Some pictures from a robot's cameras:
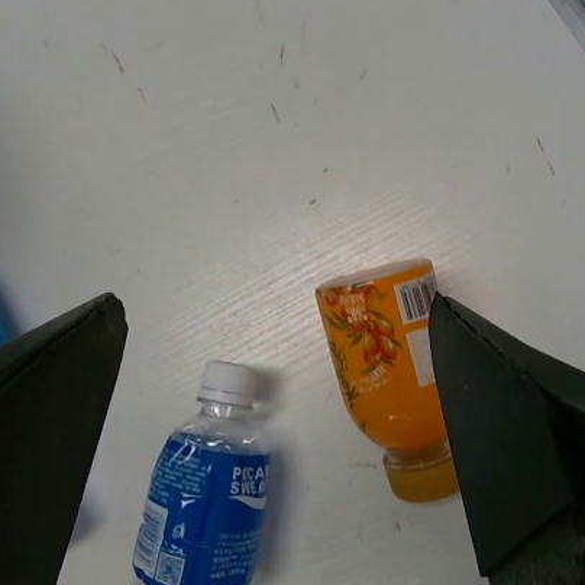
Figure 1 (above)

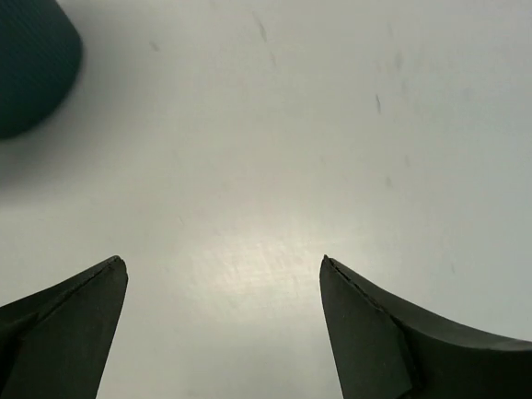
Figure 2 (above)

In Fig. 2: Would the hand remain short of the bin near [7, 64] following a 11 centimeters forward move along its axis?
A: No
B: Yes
B
